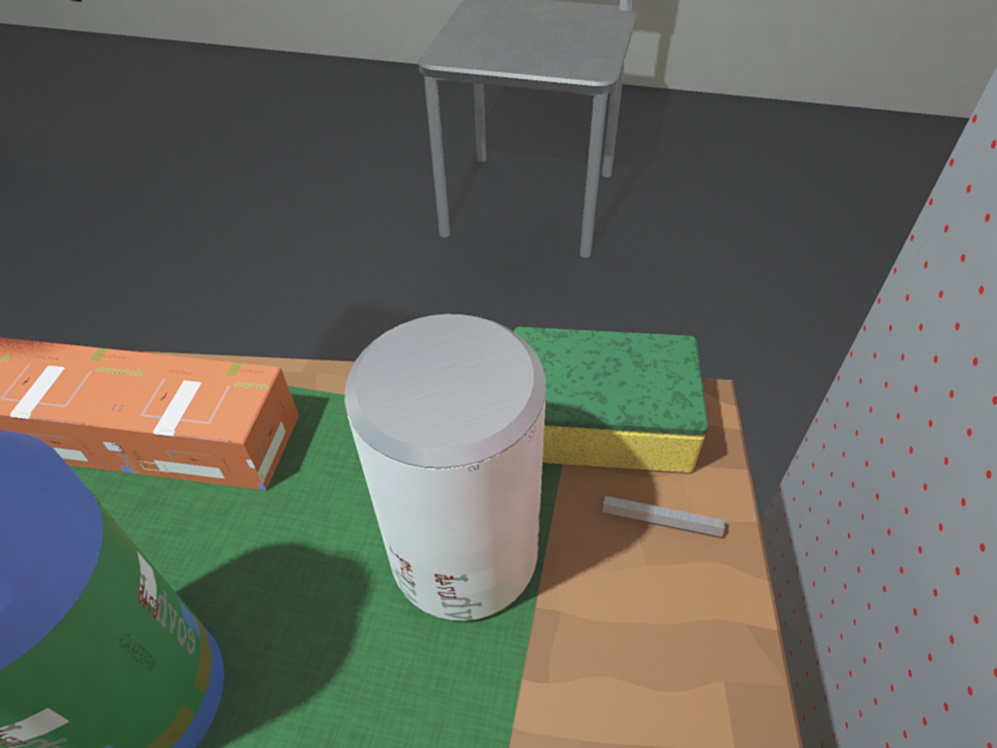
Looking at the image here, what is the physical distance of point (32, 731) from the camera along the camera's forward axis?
19.9cm

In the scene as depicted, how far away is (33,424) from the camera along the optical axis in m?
0.327

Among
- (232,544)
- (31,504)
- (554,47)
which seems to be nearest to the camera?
(31,504)

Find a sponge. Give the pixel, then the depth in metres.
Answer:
(620, 398), 0.328 metres

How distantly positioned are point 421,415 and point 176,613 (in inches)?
4.68

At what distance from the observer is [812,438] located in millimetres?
422

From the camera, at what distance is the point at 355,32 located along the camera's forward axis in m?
2.518

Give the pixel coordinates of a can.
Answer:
(453, 459)

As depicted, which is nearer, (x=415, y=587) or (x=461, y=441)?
(x=461, y=441)

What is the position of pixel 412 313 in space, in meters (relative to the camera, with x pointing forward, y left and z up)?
(1.659, 0.206, 0.145)

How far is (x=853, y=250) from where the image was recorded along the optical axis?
5.862 feet

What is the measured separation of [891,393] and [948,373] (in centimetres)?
4.7

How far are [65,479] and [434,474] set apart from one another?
0.331 ft

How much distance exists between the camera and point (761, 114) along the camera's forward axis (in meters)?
2.259

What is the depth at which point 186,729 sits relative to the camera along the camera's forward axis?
255mm

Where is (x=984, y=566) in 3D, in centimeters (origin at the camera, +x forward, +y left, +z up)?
(25.4, -17.8, -7.0)

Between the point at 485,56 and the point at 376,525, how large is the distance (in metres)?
1.431

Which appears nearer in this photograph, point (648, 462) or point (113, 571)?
point (113, 571)

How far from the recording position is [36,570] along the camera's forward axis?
0.566 feet
